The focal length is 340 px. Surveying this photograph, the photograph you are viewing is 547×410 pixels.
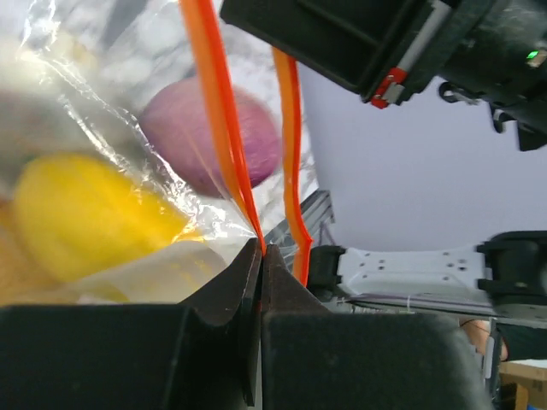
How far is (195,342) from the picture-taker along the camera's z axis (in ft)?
0.141

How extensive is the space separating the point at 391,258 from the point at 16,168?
1.476 feet

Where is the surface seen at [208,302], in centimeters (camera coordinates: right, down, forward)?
(-1.6, 2.2, 7.9)

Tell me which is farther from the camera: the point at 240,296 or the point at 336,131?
the point at 336,131

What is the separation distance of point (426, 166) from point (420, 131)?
0.249 ft

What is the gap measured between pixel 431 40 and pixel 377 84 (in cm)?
2.8

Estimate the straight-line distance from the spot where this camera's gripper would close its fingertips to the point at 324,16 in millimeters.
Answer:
112

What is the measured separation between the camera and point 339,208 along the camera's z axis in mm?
855

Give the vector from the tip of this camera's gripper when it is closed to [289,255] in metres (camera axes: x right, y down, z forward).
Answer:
(0.032, 0.069, 0.482)

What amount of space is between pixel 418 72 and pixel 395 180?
652mm

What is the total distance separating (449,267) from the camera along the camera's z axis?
0.433 meters

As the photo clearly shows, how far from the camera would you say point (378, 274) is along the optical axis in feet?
1.594

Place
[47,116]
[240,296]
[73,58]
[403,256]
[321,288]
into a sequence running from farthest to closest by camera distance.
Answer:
[321,288]
[403,256]
[73,58]
[47,116]
[240,296]

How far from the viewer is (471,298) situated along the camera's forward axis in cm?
41.3

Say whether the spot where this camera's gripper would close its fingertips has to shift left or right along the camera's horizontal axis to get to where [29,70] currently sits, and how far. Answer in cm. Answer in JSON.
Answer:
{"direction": "left", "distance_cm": 20.2}

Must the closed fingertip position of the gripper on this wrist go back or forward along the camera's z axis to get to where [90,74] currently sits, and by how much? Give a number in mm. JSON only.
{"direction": "forward", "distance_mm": 176}

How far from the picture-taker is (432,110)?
2.201 feet

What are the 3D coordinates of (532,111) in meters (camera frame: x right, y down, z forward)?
(0.130, -0.050, 0.168)

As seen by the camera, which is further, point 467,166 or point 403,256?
point 467,166

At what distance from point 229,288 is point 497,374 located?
2.622ft

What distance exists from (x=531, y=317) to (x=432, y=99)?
439 millimetres

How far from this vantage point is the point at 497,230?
27.97 inches

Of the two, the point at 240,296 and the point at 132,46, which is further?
the point at 132,46

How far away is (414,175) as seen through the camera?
2.430ft

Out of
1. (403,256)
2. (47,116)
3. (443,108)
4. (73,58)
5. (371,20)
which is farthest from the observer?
(443,108)

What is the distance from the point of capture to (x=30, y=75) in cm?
28.0

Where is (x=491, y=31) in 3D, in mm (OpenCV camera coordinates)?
(91, -75, 140)
